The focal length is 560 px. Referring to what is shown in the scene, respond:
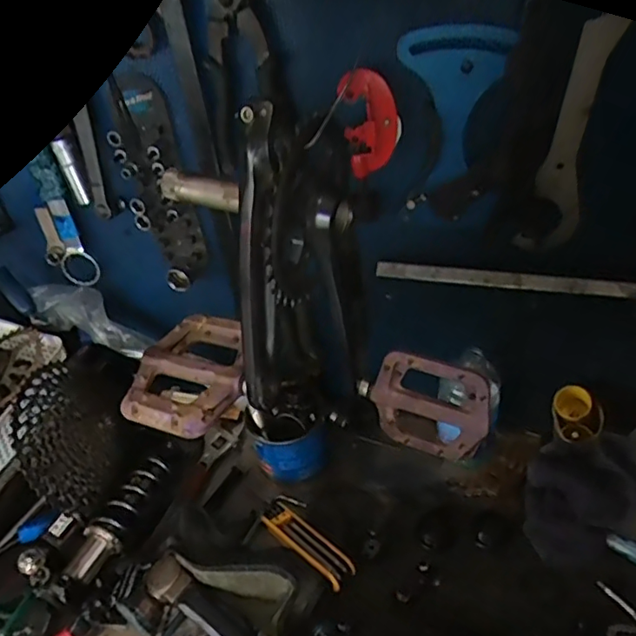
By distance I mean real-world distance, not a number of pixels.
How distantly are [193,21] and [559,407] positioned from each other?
0.597m

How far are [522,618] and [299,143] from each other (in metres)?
0.521

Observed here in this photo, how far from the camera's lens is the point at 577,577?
1.965ft

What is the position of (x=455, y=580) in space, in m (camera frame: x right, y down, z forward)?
(0.150, 0.286, 0.610)

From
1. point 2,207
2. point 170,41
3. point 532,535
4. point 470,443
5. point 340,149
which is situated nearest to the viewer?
point 340,149

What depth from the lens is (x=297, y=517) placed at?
685mm

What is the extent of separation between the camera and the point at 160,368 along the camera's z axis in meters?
0.456

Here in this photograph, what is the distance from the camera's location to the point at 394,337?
74.9 cm

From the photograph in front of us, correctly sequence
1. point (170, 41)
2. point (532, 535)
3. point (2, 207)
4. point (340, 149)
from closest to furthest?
point (340, 149) → point (170, 41) → point (532, 535) → point (2, 207)

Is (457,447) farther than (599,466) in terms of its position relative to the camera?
No

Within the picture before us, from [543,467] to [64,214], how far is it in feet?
2.186

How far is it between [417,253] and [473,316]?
107 mm

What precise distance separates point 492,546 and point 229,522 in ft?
1.021

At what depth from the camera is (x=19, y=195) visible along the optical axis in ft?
2.540

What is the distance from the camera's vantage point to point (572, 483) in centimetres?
60.8

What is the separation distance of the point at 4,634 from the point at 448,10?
2.529ft

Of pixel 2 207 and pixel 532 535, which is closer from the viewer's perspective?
pixel 532 535

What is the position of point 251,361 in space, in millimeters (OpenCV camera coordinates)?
(-47, 31, 397)

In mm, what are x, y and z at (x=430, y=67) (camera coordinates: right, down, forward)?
(107, -239, 534)

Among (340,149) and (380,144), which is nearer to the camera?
(340,149)

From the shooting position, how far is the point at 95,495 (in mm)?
699

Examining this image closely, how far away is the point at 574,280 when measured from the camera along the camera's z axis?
0.602 m

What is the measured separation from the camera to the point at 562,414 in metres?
0.693
